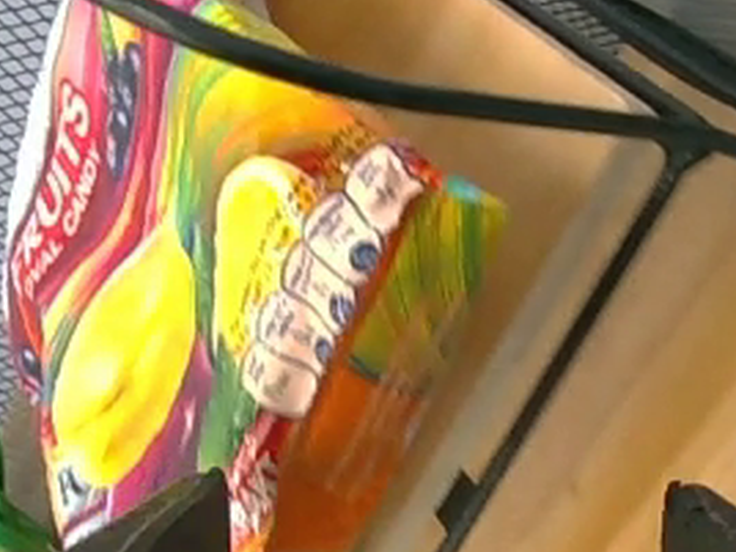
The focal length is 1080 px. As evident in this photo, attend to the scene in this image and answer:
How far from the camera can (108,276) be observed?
0.186m

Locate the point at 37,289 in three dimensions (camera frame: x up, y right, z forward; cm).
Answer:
(-0.3, -6.2, 20.9)

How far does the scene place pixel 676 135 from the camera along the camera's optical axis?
147 millimetres

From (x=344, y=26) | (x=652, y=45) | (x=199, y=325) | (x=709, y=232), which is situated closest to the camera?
(x=199, y=325)

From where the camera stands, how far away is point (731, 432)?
295mm

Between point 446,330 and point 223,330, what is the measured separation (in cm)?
3.5

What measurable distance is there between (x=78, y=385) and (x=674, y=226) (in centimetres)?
19.5

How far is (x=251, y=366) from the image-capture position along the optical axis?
0.491 ft

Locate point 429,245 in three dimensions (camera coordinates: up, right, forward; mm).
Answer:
(3, 8, 129)

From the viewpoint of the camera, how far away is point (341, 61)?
0.677 feet

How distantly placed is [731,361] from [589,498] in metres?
0.066

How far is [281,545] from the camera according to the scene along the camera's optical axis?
0.501ft

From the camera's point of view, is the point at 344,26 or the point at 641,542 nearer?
the point at 344,26

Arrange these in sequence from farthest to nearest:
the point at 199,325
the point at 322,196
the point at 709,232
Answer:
the point at 709,232 > the point at 199,325 > the point at 322,196

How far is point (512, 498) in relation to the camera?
0.357m

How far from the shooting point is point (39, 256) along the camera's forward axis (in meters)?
0.209

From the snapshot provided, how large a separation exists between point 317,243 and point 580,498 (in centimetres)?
22.2

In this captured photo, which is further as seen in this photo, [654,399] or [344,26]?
[654,399]

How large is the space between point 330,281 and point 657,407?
20.5 centimetres

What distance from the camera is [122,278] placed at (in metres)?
0.182

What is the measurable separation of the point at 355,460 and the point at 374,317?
2.4 cm

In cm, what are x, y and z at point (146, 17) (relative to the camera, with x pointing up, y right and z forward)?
(2.7, -2.3, 11.7)

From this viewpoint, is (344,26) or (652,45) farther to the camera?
(652,45)
